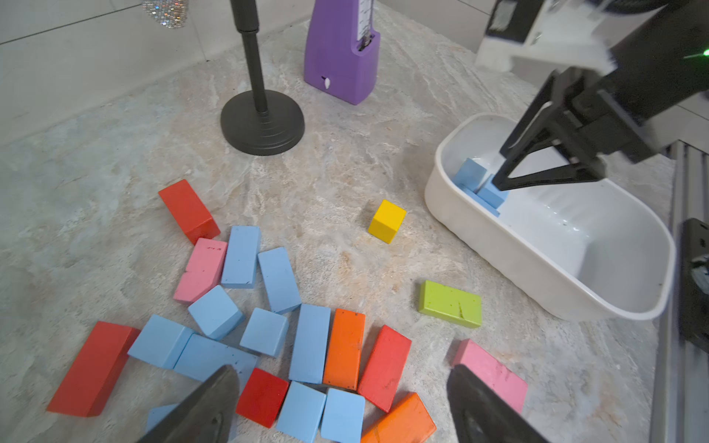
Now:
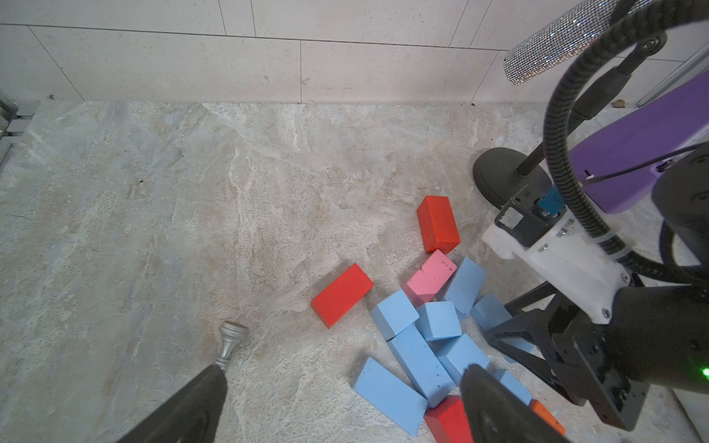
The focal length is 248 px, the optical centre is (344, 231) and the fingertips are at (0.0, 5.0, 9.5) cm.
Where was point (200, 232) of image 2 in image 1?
out of view
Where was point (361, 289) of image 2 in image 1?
[115, 344]
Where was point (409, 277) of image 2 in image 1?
[176, 288]
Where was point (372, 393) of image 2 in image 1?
out of view
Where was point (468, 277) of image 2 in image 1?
[241, 245]
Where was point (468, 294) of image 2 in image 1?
[246, 261]
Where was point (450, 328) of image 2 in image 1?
[223, 312]
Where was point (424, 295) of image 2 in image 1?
[198, 295]
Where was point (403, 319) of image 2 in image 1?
[165, 344]
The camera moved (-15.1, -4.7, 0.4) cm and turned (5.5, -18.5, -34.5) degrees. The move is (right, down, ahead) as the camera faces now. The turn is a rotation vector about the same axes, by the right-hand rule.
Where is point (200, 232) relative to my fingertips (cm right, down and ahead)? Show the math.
Match in image 1: out of view, so can't triangulate
Depth by eye ~ 25.9 cm
Right of the camera = (x - centre x) * depth / focal length = (200 - 344) * 25.9 / 248 = -15.0 cm
Down from the camera = (y - centre y) * depth / focal length = (232 - 231) * 25.9 / 248 = 0.1 cm
Offset = (right, down, depth) - fingertips = (-15.0, 0.1, 25.9) - (0.0, 5.0, 9.5) = (-15.0, -4.9, 16.4) cm
Between the fingers? no
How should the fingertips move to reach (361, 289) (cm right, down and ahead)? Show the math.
Match in image 1: (115, 344)
Lens distortion: small
Without the rotation = (115, 344) rotated by (-5.5, 18.5, 34.5) degrees = (204, 242)
Disparity in x = 204 - 361 = -157 px
Pixels from centre = 204 - 344 = -140 px
Depth = (focal length * move right - pixels from centre * move ahead) / disparity = (248 * (-15.1) - (-140) * 0.4) / (-157) = (-3744.8 - (-56)) / (-157) = -3688.8 / (-157) = 23.5 cm
Right of the camera ~ 1.6 cm
Down from the camera ~ 5.1 cm
Offset = (right, down, depth) - fingertips = (1.6, 5.1, 23.5) - (0.0, 5.0, 9.5) = (1.6, 0.1, 14.0) cm
Between the fingers? no
